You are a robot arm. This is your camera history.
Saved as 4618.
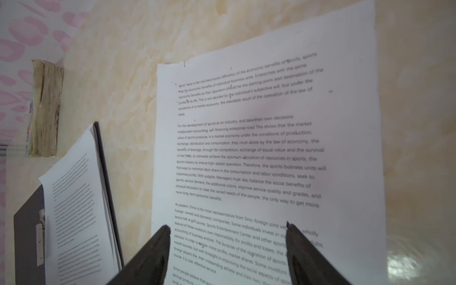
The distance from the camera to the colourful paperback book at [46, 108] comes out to fourteen inches.
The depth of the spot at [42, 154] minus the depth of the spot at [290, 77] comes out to eight inches.
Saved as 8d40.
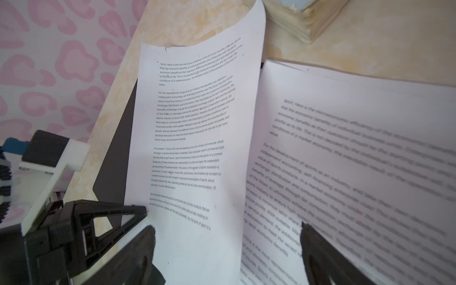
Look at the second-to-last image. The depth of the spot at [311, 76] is five inches.
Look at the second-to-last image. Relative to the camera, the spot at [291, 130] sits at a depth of five inches.
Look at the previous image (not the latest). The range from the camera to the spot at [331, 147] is five inches.
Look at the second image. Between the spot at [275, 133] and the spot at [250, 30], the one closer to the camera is the spot at [275, 133].
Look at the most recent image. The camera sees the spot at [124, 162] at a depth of twelve inches.
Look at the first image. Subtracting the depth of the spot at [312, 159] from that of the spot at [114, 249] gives four inches.
